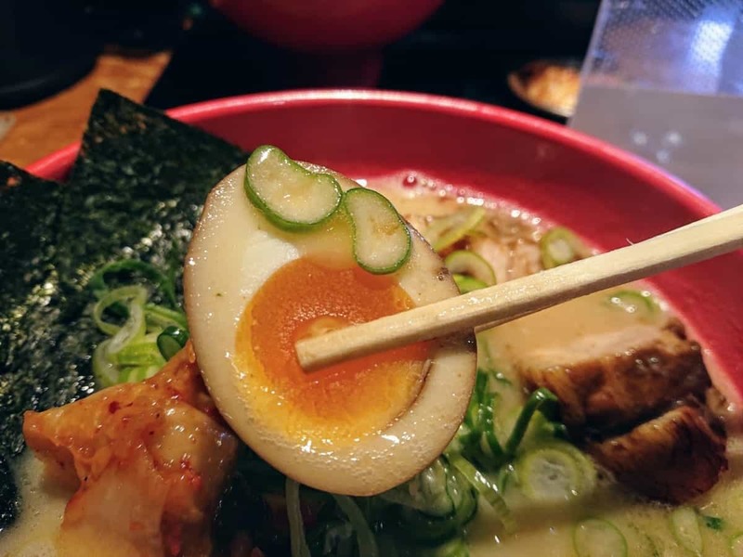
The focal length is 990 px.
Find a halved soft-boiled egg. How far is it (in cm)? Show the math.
Pixel: (306, 289)
Opposite edges: (242, 169), (396, 484)
Span in the image = sqrt((396 - 242)^2 + (484 - 169)^2) = 351 px
True span ≈ 5.6 cm
Depth = focal length * true span / span in the image = 990 * 5.6 / 351 = 15.8 cm
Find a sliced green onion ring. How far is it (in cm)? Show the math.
Pixel: (290, 190)
Opposite edges: (245, 164), (332, 214)
Span in the image = sqrt((332 - 245)^2 + (214 - 164)^2) = 100 px
True span ≈ 1.6 cm
Depth = focal length * true span / span in the image = 990 * 1.6 / 100 = 15.8 cm
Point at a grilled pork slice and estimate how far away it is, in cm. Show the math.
Pixel: (617, 371)
Opposite edges: (522, 377), (704, 368)
Span in the image = sqrt((704 - 522)^2 + (377 - 368)^2) = 182 px
True span ≈ 3.6 cm
Depth = focal length * true span / span in the image = 990 * 3.6 / 182 = 19.6 cm
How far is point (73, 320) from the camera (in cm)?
20.6
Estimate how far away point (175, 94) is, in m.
0.29
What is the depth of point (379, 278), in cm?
16.3
